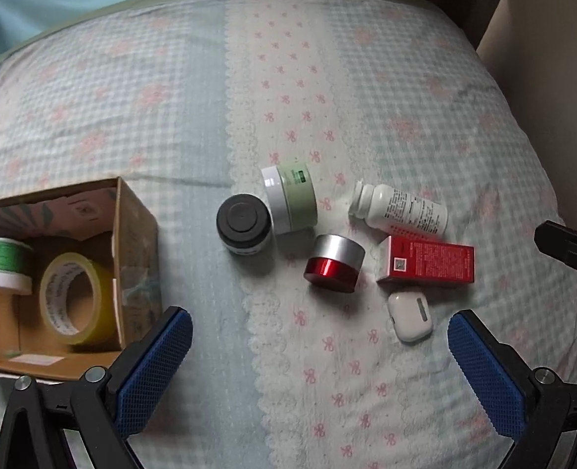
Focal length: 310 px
how far is the white bottle at [401, 210] from the yellow tape roll at [72, 300] in real life
I need it in centimeters.
Answer:
roughly 38.1cm
Is the yellow tape roll at [72, 300] less than 13cm away from where the picture was taken?
Answer:
no
Please tell me the depth of the white bottle at [401, 210] as seen from the camera. I need it in centimeters.
Answer:
roughly 29.4cm
How far does the camera sit from the cardboard box at [136, 238], in centimeters?
Answer:
roughly 25.1cm
Let me know the depth of the green jar at [292, 196]. I need it in centimeters.
Answer:
roughly 27.4cm
How far away does the white earbud case at [411, 317] sit from the point where this was shot, in centimeters?
Answer:
roughly 28.7cm
Estimate the distance that separates the silver lid at [339, 250] and the green jar at [292, 196]. I need it in centimeters.
Answer:
roughly 6.5cm
